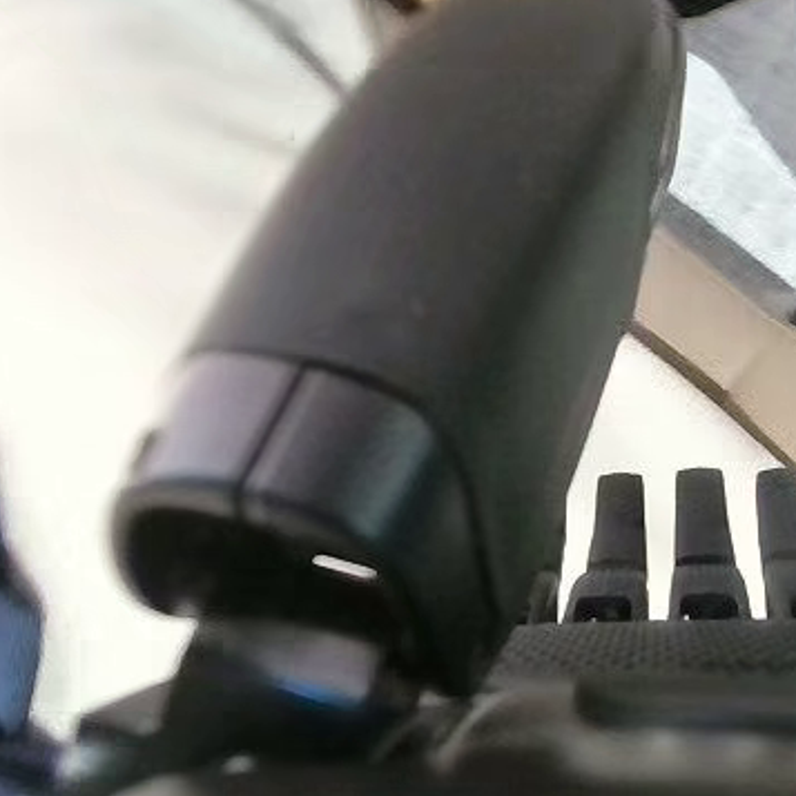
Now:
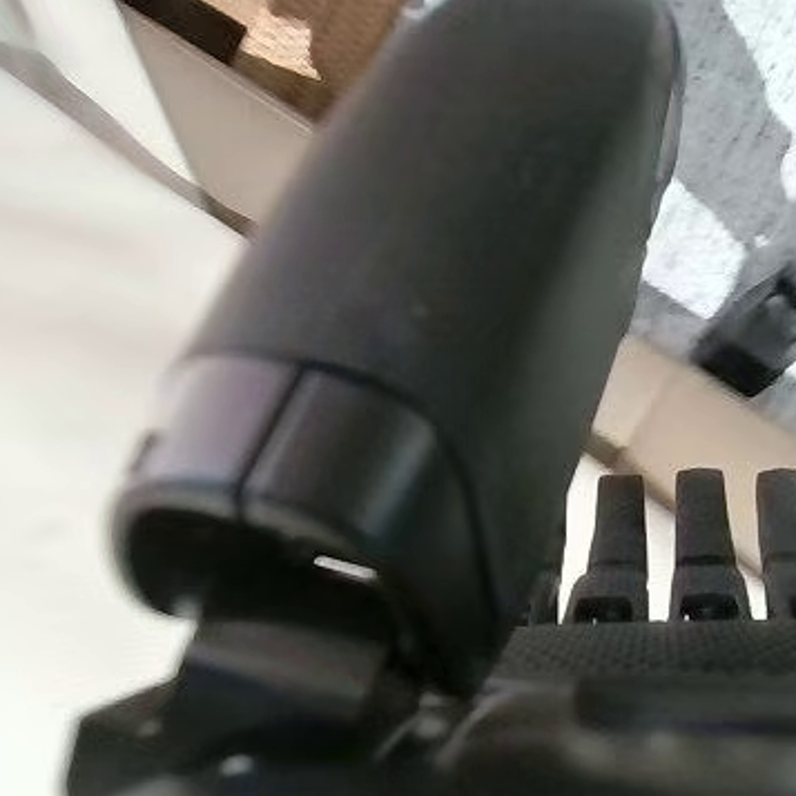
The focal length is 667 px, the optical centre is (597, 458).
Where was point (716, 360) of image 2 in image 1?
out of view
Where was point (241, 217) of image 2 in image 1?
hidden
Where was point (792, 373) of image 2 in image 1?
out of view
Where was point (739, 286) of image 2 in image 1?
out of view
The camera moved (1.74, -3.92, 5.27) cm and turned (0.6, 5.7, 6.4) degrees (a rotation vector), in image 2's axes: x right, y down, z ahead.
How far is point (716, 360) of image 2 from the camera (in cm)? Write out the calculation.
In image 1: out of view, so can't triangulate
Estimated depth ≈ 57.7 cm
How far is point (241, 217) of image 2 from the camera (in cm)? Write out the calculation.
In image 1: hidden, so can't triangulate
Estimated depth ≈ 39.8 cm
